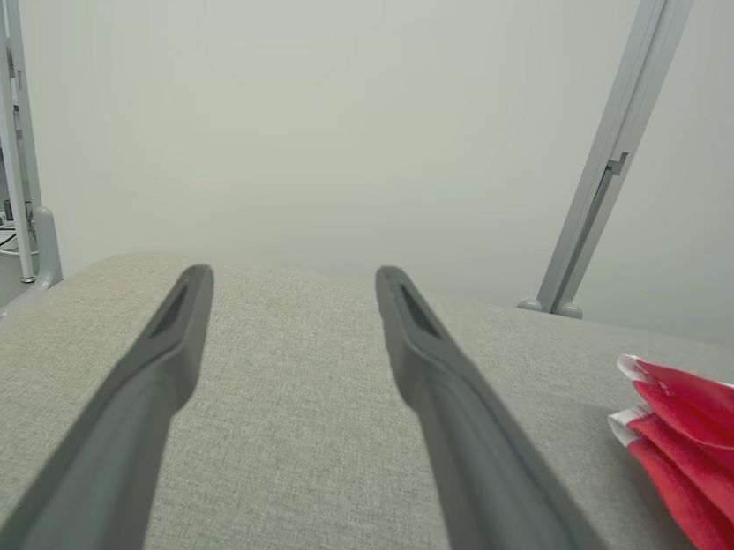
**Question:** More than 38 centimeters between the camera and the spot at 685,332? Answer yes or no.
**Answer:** yes

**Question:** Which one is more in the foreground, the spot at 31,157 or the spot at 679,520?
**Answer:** The spot at 679,520, by the look of it.

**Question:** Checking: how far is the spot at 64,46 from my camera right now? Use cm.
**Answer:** It's roughly 67.2 centimeters from the lens.

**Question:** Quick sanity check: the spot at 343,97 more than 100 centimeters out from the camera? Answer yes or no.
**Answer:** no

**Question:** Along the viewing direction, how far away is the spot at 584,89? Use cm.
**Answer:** About 64.9 centimeters.

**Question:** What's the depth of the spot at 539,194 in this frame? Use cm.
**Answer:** 72.1 centimeters or so.

